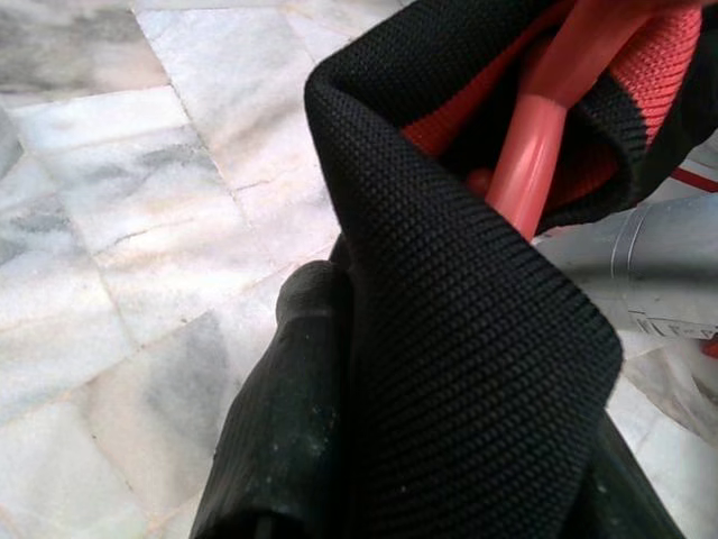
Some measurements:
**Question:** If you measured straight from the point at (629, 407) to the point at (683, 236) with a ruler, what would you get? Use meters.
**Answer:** Approximately 0.879 meters.

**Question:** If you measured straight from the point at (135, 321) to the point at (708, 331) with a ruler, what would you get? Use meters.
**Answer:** Approximately 0.793 meters.

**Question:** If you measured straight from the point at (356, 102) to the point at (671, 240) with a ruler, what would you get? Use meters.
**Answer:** Approximately 0.289 meters.

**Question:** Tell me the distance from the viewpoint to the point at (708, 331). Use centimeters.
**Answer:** Approximately 28.0 centimeters.

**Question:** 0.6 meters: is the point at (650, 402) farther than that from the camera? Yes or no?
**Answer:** Yes.

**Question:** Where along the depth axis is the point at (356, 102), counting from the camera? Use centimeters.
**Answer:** Approximately 6.6 centimeters.

